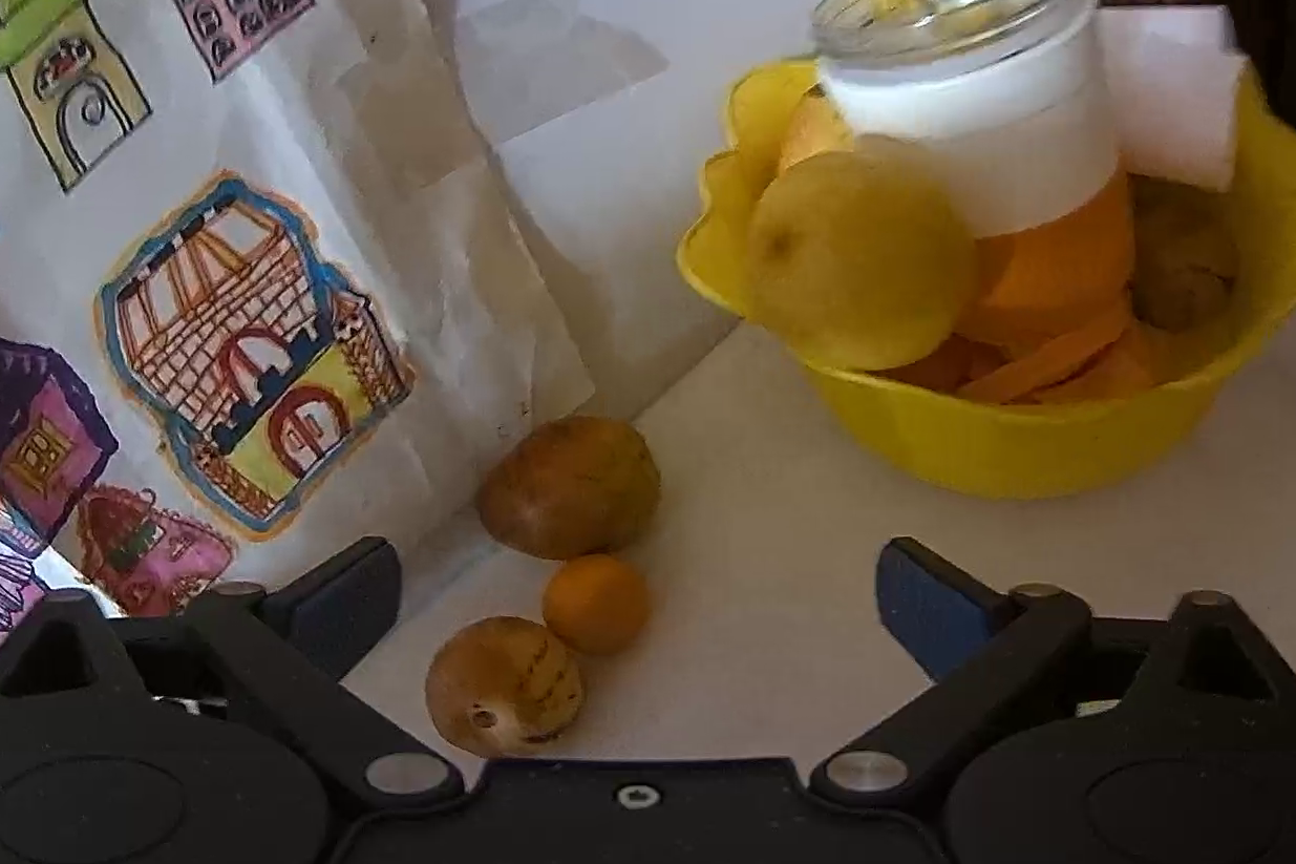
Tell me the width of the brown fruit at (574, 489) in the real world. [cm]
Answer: 4.7 cm
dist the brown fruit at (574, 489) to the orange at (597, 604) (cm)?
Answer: 3.9 cm
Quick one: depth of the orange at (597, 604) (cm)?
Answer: 24.8 cm
